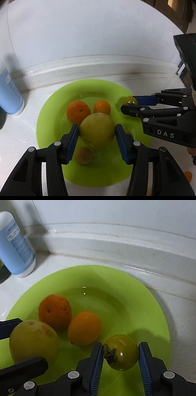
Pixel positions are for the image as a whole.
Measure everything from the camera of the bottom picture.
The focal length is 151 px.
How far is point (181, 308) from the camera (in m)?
0.177
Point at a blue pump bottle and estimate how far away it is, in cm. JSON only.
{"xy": [8, 242], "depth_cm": 17.7}
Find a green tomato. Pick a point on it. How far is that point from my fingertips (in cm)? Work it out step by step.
Where the fingertips would meet: pixel (121, 346), depth ≈ 12.9 cm
Green tomato: pixel (122, 353), depth ≈ 10.6 cm
Ahead = object depth - fingertip depth = 10.6 - 12.9 = -2.3 cm
Right of the fingertips ≈ 0.0 cm
Down from the fingertips ≈ -0.2 cm
Straight-line distance = √(ahead² + right² + down²) = √((-2.3)² + 0.0² + (-0.2)²) = 2.3 cm
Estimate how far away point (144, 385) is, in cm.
8.4
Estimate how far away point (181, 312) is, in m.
0.175
